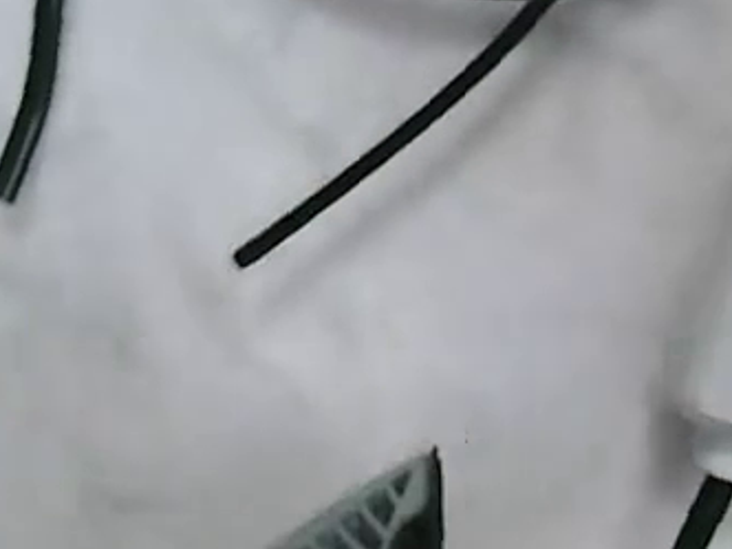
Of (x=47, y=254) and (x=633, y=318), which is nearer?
(x=633, y=318)

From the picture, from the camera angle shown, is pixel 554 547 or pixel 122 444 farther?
pixel 122 444

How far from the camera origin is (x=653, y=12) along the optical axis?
0.158 metres

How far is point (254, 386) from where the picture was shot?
18.6 centimetres

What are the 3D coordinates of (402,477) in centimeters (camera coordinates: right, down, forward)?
(0.4, 2.4, 12.0)

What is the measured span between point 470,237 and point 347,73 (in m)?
0.036

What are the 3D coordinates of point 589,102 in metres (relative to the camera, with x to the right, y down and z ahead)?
(0.037, -0.029, 0.163)

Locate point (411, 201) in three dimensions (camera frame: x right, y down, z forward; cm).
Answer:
(0.8, -1.3, 17.4)

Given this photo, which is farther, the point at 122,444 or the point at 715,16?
the point at 122,444

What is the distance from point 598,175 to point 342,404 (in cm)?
6.1

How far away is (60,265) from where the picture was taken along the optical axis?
20.0 centimetres

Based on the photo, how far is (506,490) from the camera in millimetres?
169

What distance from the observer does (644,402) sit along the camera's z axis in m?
0.160

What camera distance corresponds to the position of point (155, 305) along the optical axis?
0.193 meters

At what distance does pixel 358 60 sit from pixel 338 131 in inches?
0.50

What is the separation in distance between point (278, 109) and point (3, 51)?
58 mm

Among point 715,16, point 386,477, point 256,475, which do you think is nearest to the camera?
point 386,477

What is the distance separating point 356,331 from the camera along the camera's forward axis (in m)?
0.178

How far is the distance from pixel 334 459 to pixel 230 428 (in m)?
0.021

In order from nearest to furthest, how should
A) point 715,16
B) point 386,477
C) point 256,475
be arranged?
1. point 386,477
2. point 715,16
3. point 256,475

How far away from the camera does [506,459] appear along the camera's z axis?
0.555 feet

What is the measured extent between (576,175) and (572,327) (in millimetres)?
26

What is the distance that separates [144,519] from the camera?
0.638ft
